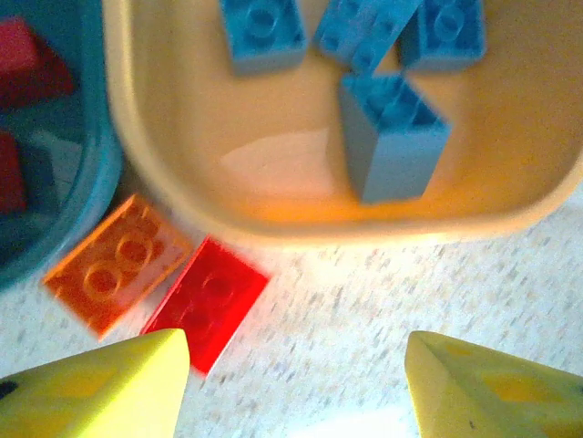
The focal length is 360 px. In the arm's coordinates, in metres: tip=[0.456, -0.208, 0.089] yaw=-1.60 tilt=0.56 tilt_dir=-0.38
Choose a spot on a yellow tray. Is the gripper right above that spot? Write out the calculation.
Yellow tray: pixel (183, 195)
Spot straight below the gripper: (263, 299)
Offset right in the image ~ -0.030 m
Offset up in the image ~ 0.041 m
Image right, in the arm's axes = (cos(yaw), sin(yaw)) = (cos(-1.60), sin(-1.60)) = (-0.029, -1.000)
Image up, in the arm's axes = (-sin(yaw), cos(yaw)) = (1.000, -0.029)
Move = offset right * image right + offset up * image up = -0.030 * (-0.029, -1.000) + 0.041 * (1.000, -0.029) = (0.042, 0.029) m
Target = tip + move = (0.456, -0.208) + (0.042, 0.029) = (0.498, -0.179) m
Length of the move = sqrt(0.042**2 + 0.029**2) = 0.051 m
Lined up (within 0.02 m)? 0.051 >= 0.02, so no
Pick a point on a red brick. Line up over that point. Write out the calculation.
Red brick: pixel (208, 299)
Spot straight below the gripper: (263, 299)
Offset right in the image ~ -0.024 m
Offset up in the image ~ 0.004 m
Image right, in the arm's axes = (cos(yaw), sin(yaw)) = (cos(-1.60), sin(-1.60)) = (-0.029, -1.000)
Image up, in the arm's axes = (-sin(yaw), cos(yaw)) = (1.000, -0.029)
Move = offset right * image right + offset up * image up = -0.024 * (-0.029, -1.000) + 0.004 * (1.000, -0.029) = (0.005, 0.024) m
Target = tip + move = (0.456, -0.208) + (0.005, 0.024) = (0.461, -0.184) m
Length of the move = sqrt(0.005**2 + 0.024**2) = 0.025 m
Already lined up (within 0.02 m)? 0.025 >= 0.02, so no
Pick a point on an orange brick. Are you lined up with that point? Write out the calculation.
Orange brick: pixel (114, 268)
Spot straight below the gripper: (263, 299)
Offset right in the image ~ -0.061 m
Offset up in the image ~ 0.017 m
Image right, in the arm's axes = (cos(yaw), sin(yaw)) = (cos(-1.60), sin(-1.60)) = (-0.029, -1.000)
Image up, in the arm's axes = (-sin(yaw), cos(yaw)) = (1.000, -0.029)
Move = offset right * image right + offset up * image up = -0.061 * (-0.029, -1.000) + 0.017 * (1.000, -0.029) = (0.019, 0.061) m
Target = tip + move = (0.456, -0.208) + (0.019, 0.061) = (0.475, -0.147) m
Length of the move = sqrt(0.019**2 + 0.061**2) = 0.064 m
Lined up (within 0.02 m)? 0.064 >= 0.02, so no
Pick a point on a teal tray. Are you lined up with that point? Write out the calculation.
Teal tray: pixel (101, 174)
Spot straight below the gripper: (263, 299)
Offset right in the image ~ -0.052 m
Offset up in the image ~ 0.046 m
Image right, in the arm's axes = (cos(yaw), sin(yaw)) = (cos(-1.60), sin(-1.60)) = (-0.029, -1.000)
Image up, in the arm's axes = (-sin(yaw), cos(yaw)) = (1.000, -0.029)
Move = offset right * image right + offset up * image up = -0.052 * (-0.029, -1.000) + 0.046 * (1.000, -0.029) = (0.048, 0.051) m
Target = tip + move = (0.456, -0.208) + (0.048, 0.051) = (0.504, -0.157) m
Length of the move = sqrt(0.048**2 + 0.051**2) = 0.070 m
Lined up (within 0.02 m)? 0.070 >= 0.02, so no
